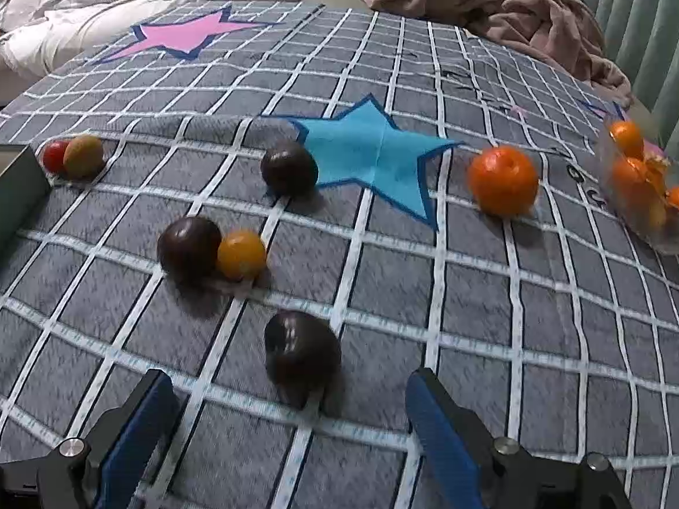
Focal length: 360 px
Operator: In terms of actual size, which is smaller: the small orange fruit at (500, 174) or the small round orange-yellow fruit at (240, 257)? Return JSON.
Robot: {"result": "small round orange-yellow fruit"}
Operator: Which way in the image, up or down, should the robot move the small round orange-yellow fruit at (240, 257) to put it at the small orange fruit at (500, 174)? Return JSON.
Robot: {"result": "up"}
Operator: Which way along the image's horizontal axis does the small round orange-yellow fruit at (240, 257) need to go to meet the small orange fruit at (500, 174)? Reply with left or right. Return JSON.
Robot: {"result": "right"}
